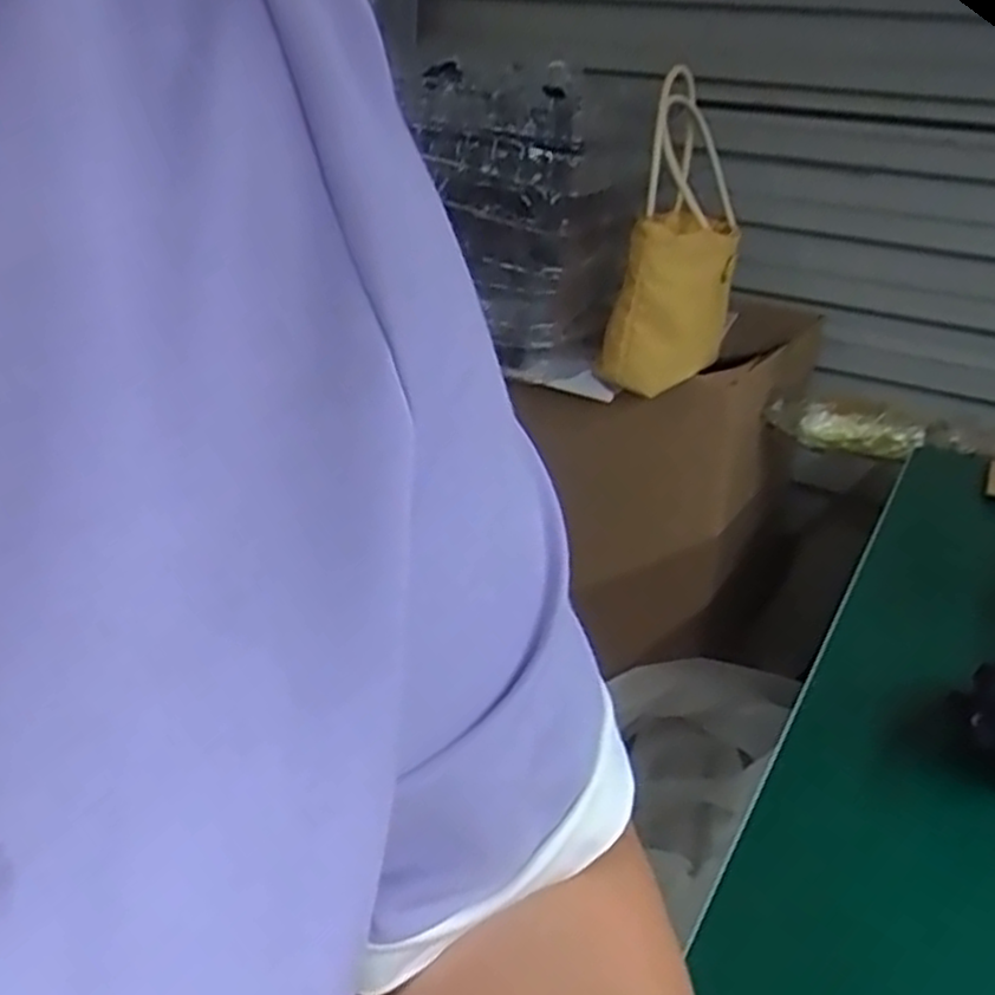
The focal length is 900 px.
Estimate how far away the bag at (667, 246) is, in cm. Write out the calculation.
Edges: (692, 74), (619, 388)
Real size ≈ 28.2 cm
Apparent size = sqrt((692 - 619)^2 + (388 - 74)^2) = 322 px
Distance from the camera = focal length * real size / apparent size = 900 * 28.2 / 322 = 78.8 cm
